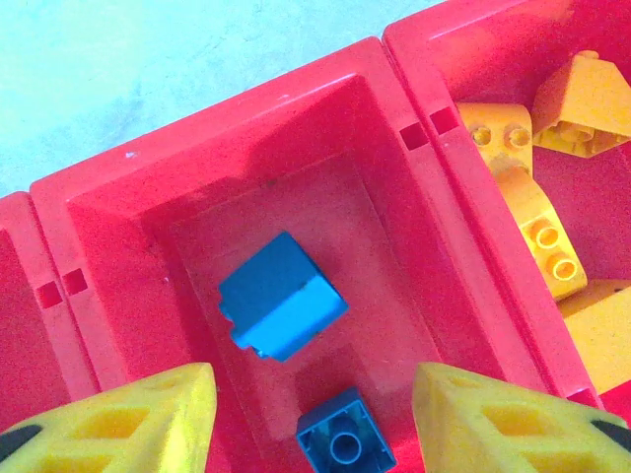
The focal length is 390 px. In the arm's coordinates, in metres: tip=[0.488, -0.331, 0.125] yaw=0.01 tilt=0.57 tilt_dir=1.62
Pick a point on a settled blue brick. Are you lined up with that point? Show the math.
Settled blue brick: pixel (279, 300)
Going straight down, the gripper lands at: (316, 341)
Error right in the image ≈ -0.013 m
Error up in the image ≈ 0.018 m
Image right, in the arm's axes = (cos(yaw), sin(yaw)) = (cos(0.01), sin(0.01)) = (1.000, 0.010)
Image up, in the arm's axes = (-sin(yaw), cos(yaw)) = (-0.010, 1.000)
Move = error right · image right + error up · image up = -0.013 · (1.000, 0.010) + 0.018 · (-0.010, 1.000) = (-0.013, 0.018) m
Goal = tip + move = (0.488, -0.331) + (-0.013, 0.018) = (0.475, -0.313) m
Distance to move = √((-0.013)² + 0.018²) = 0.022 m
Lined up (within 0.02 m)? 0.022 ≥ 0.02, so no
